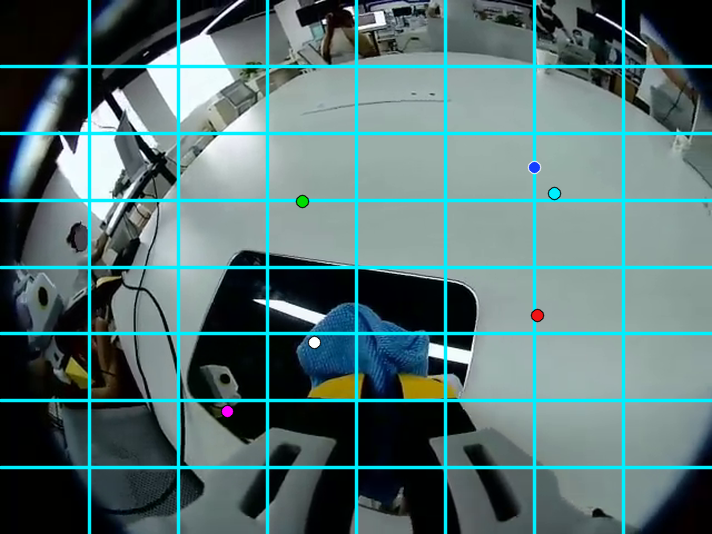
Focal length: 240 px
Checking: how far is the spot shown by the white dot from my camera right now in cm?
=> Depth: 11.6 centimetres.
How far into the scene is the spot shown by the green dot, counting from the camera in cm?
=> Looks like 23.4 centimetres.
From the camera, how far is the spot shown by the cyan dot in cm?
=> Close to 16.1 centimetres.
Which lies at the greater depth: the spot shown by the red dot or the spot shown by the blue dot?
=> The spot shown by the blue dot is more distant.
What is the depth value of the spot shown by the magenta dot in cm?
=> Around 13.8 centimetres.
